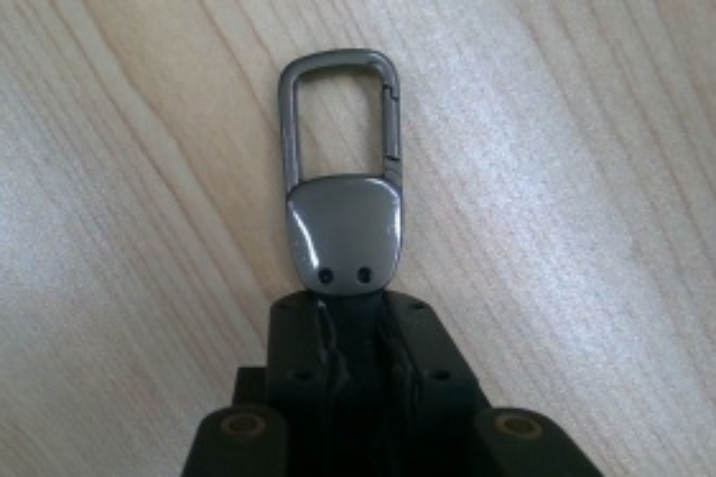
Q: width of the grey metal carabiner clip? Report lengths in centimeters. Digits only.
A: 2.0
